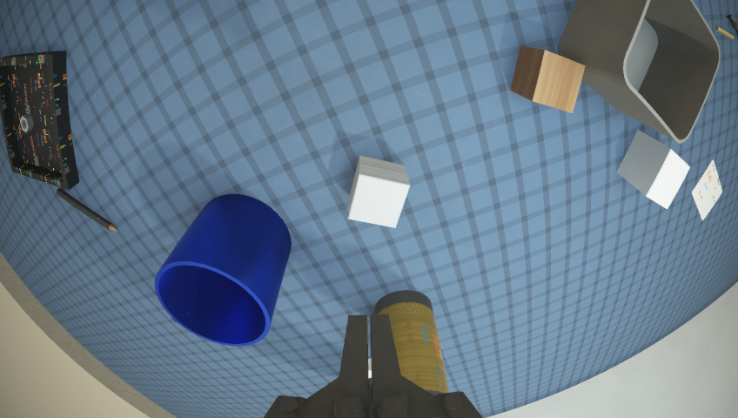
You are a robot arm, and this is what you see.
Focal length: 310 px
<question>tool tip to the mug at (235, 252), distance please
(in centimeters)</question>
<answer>The gap is 11.5cm.</answer>
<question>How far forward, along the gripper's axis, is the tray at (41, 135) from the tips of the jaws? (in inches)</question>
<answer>Around 5.3in to go.</answer>
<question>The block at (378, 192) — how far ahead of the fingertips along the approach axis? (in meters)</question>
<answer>Close to 0.105m.</answer>
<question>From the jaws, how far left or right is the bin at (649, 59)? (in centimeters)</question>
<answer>That's 23.1cm to the right.</answer>
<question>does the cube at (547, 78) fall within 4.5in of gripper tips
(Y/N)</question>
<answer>N</answer>
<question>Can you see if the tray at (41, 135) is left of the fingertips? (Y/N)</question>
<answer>Y</answer>
